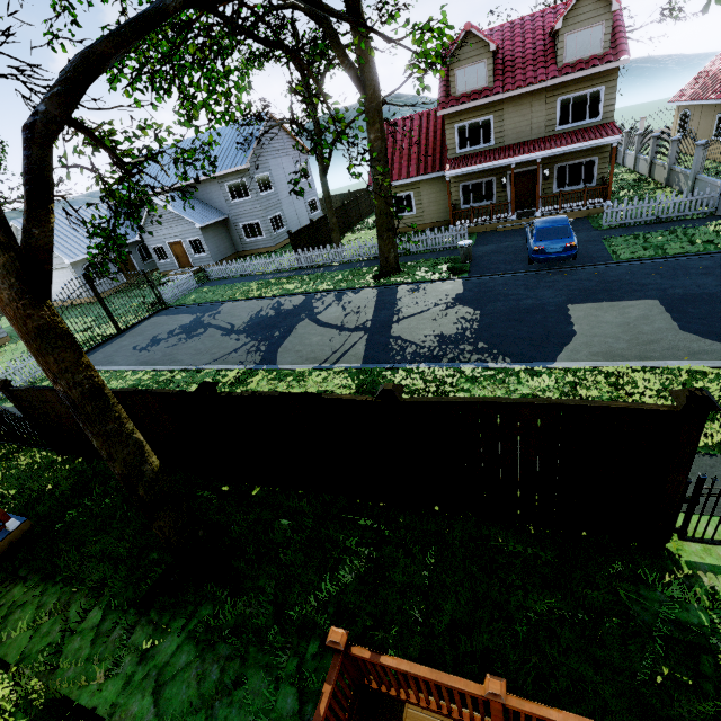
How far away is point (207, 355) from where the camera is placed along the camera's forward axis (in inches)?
575

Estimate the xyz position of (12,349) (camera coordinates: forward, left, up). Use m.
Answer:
(21.00, 20.25, 0.62)

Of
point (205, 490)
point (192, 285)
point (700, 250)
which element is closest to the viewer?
point (205, 490)

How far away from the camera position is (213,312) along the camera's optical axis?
19.5 m

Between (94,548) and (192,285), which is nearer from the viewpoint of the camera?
(94,548)

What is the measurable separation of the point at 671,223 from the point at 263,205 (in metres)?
25.2

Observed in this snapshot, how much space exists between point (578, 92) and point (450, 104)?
6115mm

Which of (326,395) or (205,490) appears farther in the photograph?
(205,490)

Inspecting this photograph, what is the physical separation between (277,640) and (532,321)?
10.3 metres

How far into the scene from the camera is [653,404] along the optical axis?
396 centimetres

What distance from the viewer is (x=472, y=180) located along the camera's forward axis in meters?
21.1

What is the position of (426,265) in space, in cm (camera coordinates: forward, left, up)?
(1773, -324, 468)

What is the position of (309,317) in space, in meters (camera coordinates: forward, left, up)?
(15.73, 2.24, 1.89)

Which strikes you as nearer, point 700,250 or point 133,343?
point 700,250

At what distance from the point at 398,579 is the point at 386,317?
32.6 feet

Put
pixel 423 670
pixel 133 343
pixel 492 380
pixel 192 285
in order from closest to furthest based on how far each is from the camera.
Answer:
1. pixel 423 670
2. pixel 492 380
3. pixel 133 343
4. pixel 192 285

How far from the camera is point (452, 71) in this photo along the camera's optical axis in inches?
737

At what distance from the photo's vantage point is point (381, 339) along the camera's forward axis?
40.7 feet

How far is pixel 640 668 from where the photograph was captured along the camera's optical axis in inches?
152

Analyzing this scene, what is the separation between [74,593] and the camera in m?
6.27

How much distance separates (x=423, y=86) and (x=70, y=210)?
33.8 meters

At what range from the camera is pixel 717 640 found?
3938 mm

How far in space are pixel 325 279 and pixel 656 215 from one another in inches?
612
